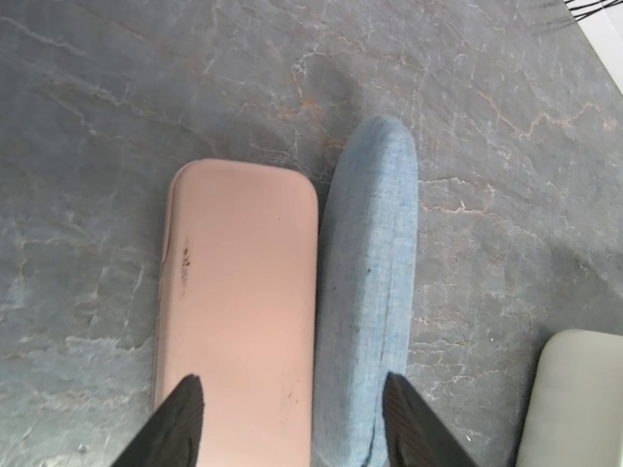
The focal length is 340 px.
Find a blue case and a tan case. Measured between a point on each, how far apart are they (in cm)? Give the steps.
Blue case: pixel (367, 236), depth ≈ 15.1 cm
Tan case: pixel (236, 320), depth ≈ 14.7 cm
Gap in the image plane ≈ 6.7 cm
Depth gap = 15.1 - 14.7 = 0.4 cm
Distance = √(gap in the image plane² + depth gap²) = √(6.7² + 0.4²) = 6.7 cm
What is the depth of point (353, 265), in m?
0.153
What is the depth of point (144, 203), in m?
0.160
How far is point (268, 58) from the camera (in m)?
0.194
